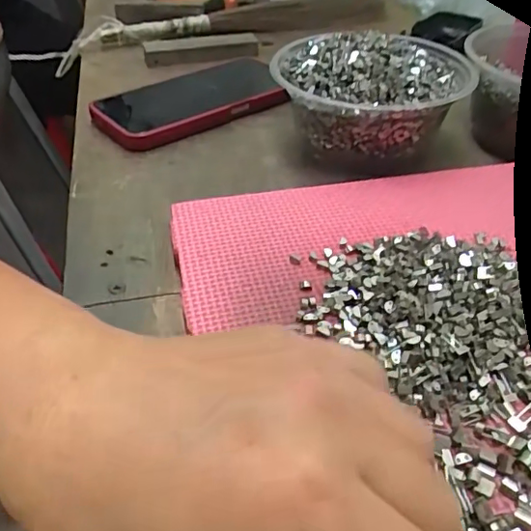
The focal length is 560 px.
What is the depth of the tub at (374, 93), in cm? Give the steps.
Edge pixels: (269, 65), (474, 90)
Real size ≈ 14.6 cm
Size in pixels = sqrt((474 - 269)^2 + (90 - 65)^2) = 207 px
Depth = focal length * real size / size in pixels = 560 * 14.6 / 207 = 39.5 cm
